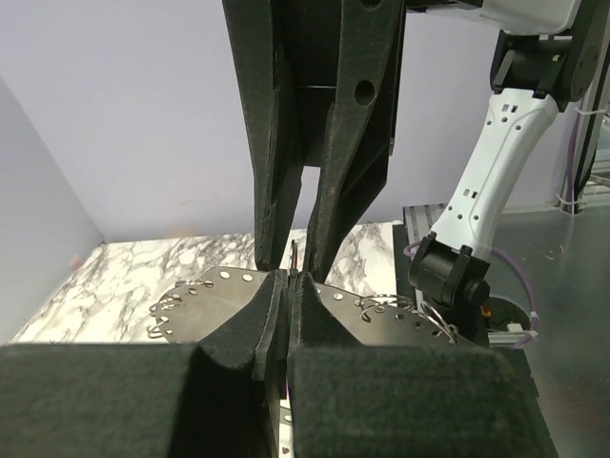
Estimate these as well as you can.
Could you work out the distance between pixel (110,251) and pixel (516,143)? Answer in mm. 860 mm
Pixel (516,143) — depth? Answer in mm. 412 mm
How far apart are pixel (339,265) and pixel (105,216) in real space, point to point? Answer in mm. 603 mm
